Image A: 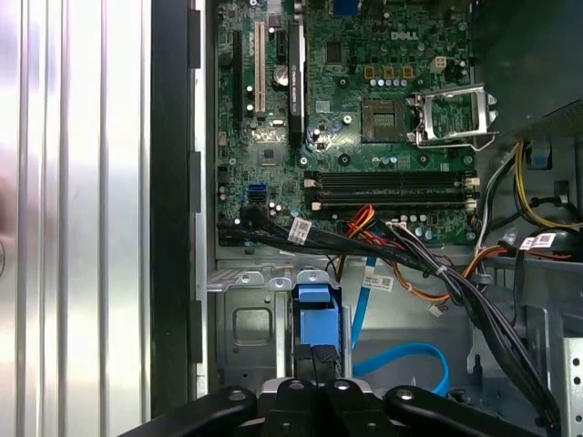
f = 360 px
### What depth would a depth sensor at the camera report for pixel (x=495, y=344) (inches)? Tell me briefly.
Around 9.3 inches.

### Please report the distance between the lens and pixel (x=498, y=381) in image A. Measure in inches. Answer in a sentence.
It's about 12.4 inches away.

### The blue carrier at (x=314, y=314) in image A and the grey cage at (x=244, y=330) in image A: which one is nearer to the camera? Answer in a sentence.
That's the blue carrier.

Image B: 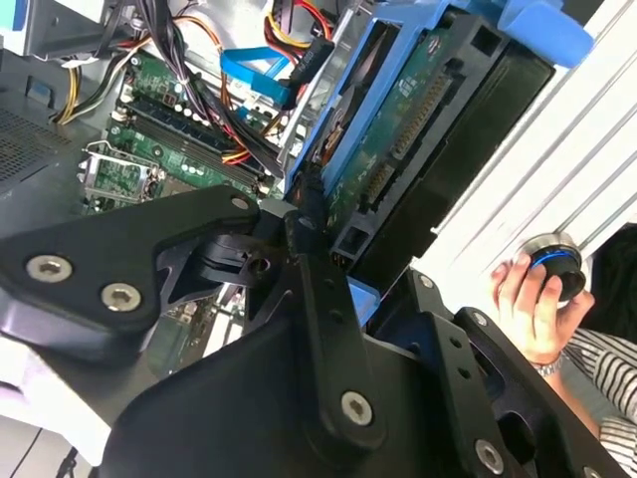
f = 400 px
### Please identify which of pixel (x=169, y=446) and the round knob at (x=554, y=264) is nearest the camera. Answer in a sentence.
Pixel (x=169, y=446) is closer to the camera.

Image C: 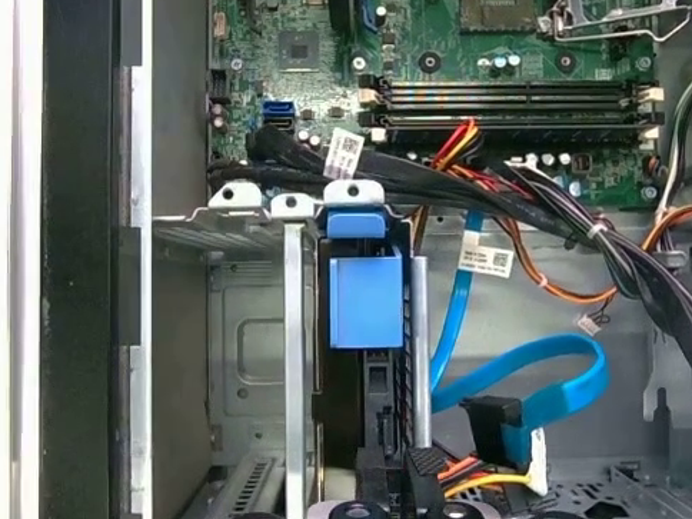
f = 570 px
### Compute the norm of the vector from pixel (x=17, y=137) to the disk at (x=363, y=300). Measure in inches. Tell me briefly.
Around 10.5 inches.

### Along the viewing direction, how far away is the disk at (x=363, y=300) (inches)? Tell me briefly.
About 6.4 inches from the camera.

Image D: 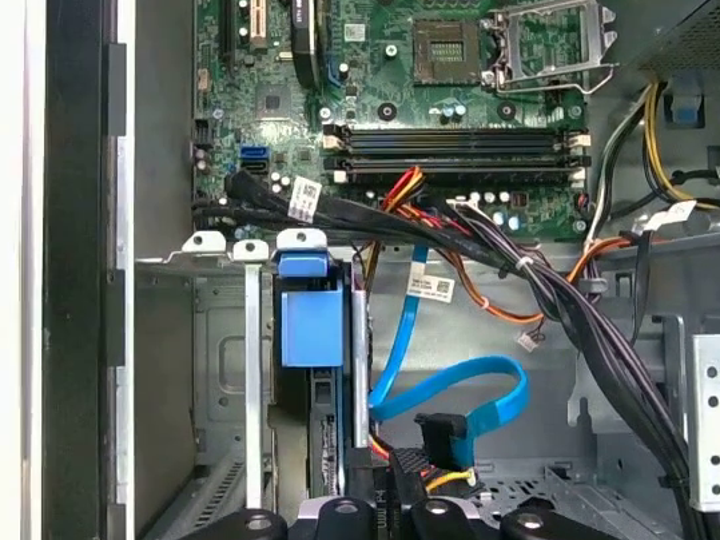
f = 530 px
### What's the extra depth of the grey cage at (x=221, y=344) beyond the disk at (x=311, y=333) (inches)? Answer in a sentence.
The gap is 5.9 inches.

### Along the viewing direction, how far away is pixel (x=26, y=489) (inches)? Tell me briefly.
Close to 13.1 inches.

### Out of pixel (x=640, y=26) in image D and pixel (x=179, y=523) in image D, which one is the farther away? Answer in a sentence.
I think pixel (x=640, y=26) in image D.

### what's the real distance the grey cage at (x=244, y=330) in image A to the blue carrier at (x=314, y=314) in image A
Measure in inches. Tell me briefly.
6.6 inches

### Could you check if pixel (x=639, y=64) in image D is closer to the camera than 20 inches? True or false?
True

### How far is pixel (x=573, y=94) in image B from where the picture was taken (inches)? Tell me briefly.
14.7 inches.

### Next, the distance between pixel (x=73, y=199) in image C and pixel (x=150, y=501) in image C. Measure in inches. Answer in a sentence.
That's roughly 3.2 inches.

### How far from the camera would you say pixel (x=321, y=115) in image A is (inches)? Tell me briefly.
Maybe 13.5 inches.

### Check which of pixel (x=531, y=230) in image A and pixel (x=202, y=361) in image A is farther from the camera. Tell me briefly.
Probably pixel (x=531, y=230) in image A.

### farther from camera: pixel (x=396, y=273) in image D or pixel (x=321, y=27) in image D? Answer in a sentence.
Pixel (x=396, y=273) in image D, it's more distant.

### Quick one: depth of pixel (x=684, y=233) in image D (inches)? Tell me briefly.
Somewhere near 9.4 inches.

